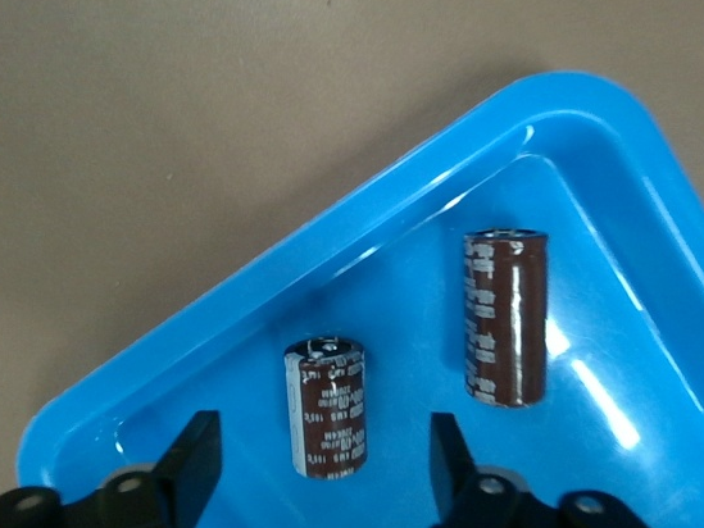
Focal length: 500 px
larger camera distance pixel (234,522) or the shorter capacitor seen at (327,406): pixel (234,522)
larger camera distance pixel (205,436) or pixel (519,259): pixel (519,259)
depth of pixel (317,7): 184 millimeters
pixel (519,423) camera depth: 207 millimeters
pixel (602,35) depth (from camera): 182 millimeters
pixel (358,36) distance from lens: 185 millimeters
